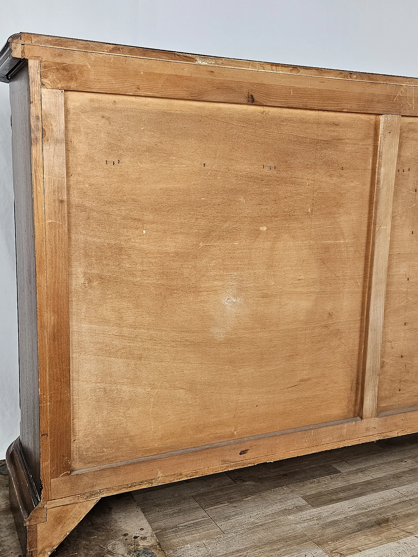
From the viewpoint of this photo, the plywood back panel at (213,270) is 1671 mm away.
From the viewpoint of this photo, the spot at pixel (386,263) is 1837 mm away.
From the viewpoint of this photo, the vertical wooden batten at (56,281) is 1551 mm away.
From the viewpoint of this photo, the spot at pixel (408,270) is 1879 mm away.
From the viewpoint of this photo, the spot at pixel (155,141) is 1584 mm away.
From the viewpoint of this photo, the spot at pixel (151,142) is 1581 mm away.
